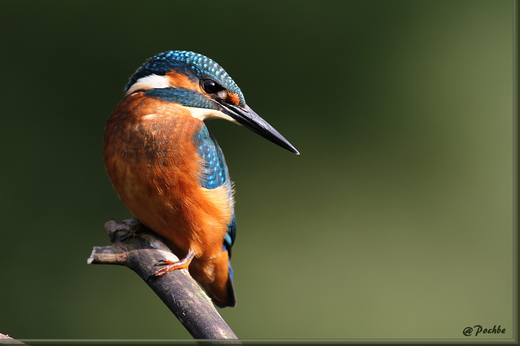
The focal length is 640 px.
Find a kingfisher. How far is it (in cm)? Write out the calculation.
Position in the image: (181, 162)
Endpoints: (164, 52), (219, 306)
Size in pixels = sqrt((219 - 164)^2 + (306 - 52)^2) = 260 px
Actual size ≈ 11.3 cm
Depth = focal length * actual size / size in pixels = 640 * 11.3 / 260 = 27.8 cm
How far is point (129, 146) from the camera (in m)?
0.268
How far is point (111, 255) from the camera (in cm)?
27.4
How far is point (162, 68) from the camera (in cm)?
27.8
